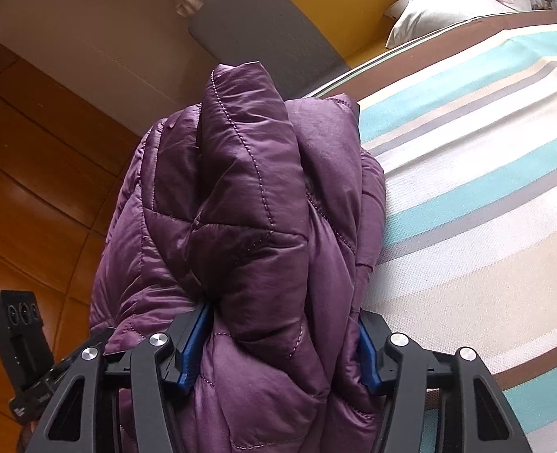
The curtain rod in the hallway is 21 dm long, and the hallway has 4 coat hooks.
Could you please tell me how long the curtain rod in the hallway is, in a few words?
It is 21 dm long.

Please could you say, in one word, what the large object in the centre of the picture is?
Jacket

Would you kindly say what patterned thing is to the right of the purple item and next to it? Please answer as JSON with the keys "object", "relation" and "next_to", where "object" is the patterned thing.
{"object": "striped fabric", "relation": "next to", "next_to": "purple item"}

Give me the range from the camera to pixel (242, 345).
8.3 centimetres.

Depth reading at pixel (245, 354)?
8.1 centimetres.

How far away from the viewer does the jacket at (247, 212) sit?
8.1 centimetres.

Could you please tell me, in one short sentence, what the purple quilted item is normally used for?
It is normally worn to keep a person warm in cold weather.

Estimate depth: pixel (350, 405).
7.5 centimetres.

